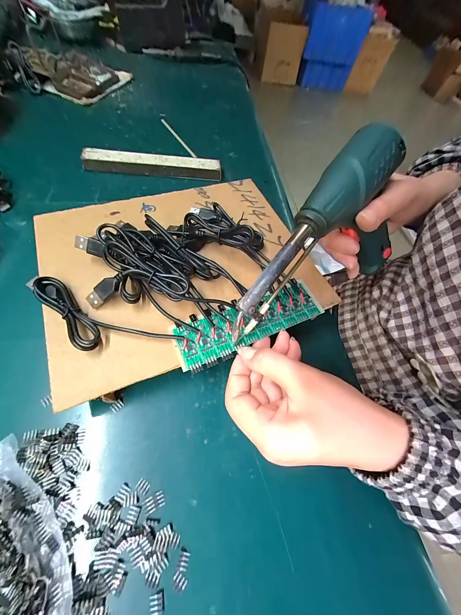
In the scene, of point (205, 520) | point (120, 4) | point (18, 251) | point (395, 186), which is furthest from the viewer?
point (120, 4)

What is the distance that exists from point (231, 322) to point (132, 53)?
2.386ft

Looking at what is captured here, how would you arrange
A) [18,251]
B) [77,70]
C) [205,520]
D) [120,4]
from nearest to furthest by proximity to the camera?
1. [205,520]
2. [18,251]
3. [77,70]
4. [120,4]

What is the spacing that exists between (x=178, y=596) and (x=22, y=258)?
1.088ft

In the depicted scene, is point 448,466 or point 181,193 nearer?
point 448,466

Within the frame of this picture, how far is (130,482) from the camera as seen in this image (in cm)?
17.1

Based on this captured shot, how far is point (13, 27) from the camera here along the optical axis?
0.490 meters

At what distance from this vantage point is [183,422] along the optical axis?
192 mm

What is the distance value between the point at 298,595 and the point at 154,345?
16.55 inches

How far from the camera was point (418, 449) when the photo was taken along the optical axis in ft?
0.430

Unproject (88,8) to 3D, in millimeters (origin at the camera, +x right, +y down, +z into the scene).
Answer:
(-315, -664, 502)

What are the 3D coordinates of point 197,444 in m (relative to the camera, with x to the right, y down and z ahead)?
(-0.027, 0.114, 0.187)

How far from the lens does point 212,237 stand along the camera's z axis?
0.222 metres

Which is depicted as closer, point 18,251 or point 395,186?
point 395,186

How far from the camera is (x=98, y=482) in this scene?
169 millimetres

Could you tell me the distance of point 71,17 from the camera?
493mm

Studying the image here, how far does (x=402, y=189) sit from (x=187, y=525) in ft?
1.007

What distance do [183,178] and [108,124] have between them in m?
0.193

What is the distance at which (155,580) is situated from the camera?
14.7 cm

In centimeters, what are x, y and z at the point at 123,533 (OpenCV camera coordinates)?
(-7.4, 15.6, 15.6)

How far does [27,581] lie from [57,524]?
25 mm

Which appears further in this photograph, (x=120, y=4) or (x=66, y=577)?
(x=120, y=4)

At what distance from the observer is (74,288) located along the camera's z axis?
0.669ft
